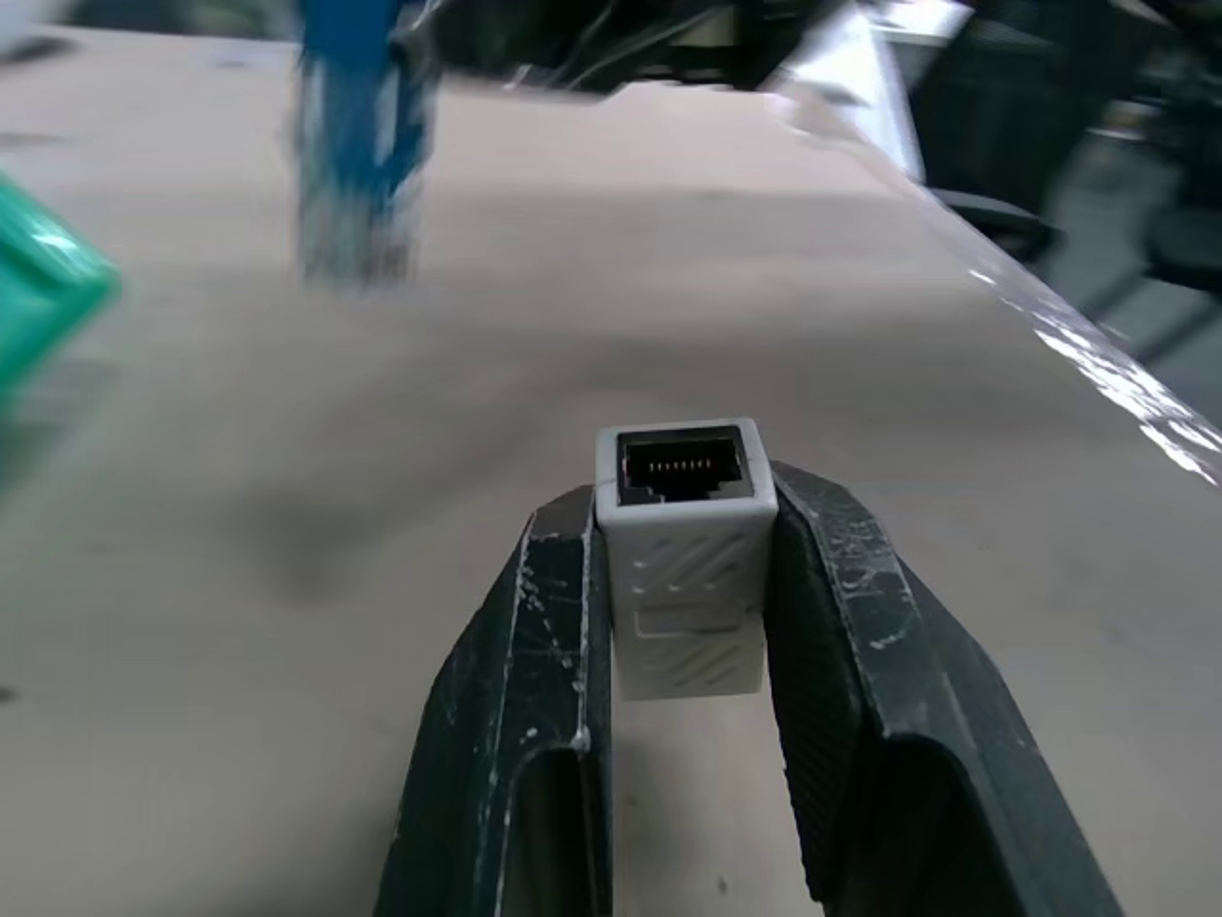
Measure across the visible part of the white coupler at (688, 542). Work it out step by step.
Real size ≈ 3.5 cm
Edges: (681, 424), (699, 695)
Size in the image = √((699 − 681)² + (695 − 424)²) = 272 px
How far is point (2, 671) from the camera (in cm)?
10.5
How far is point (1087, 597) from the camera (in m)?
0.128
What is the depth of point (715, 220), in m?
0.276
